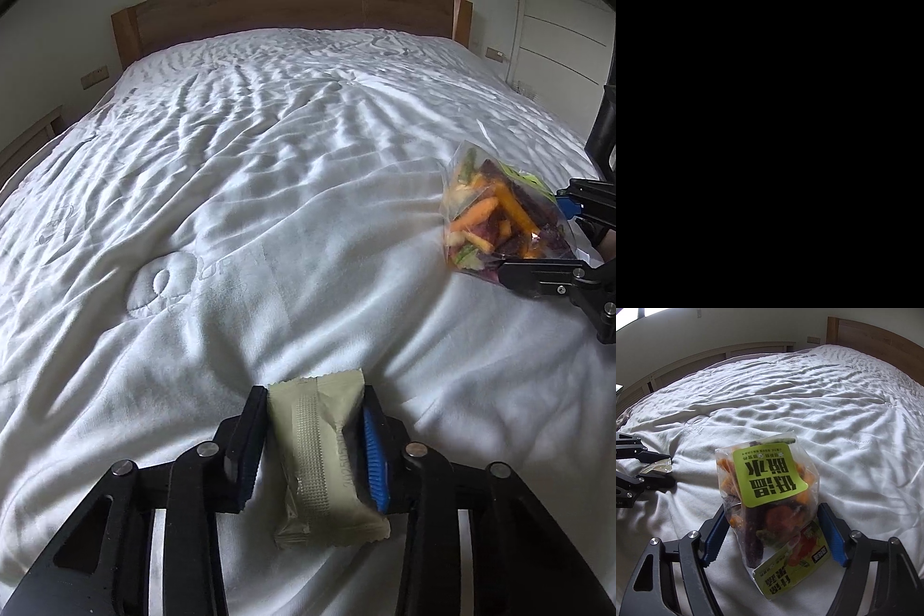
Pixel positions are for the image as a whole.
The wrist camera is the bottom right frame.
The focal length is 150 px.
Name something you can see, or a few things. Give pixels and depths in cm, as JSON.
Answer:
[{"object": "veggie-chip bag", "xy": [769, 495], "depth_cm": 7.9}]

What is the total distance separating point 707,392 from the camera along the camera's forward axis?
318 millimetres

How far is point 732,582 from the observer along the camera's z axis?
3.16 inches

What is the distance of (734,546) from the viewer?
10.0cm

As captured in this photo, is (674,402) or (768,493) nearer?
(768,493)

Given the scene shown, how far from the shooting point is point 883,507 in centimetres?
11.2

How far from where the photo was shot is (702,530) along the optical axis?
0.075 m

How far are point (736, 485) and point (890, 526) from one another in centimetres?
15.1

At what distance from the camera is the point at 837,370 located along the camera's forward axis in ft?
1.607

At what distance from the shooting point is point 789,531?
0.267 ft

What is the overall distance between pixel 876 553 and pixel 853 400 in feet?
1.095

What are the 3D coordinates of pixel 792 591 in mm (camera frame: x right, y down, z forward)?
(15, 92, 72)

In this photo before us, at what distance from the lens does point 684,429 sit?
0.197m

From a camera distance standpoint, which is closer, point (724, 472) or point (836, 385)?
point (724, 472)

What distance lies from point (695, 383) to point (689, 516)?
0.438m

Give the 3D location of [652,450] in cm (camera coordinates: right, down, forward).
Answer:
(-18.3, -1.9, 17.2)

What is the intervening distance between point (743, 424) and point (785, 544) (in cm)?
17.3

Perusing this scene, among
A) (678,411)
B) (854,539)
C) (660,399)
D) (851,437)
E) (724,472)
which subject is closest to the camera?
(854,539)
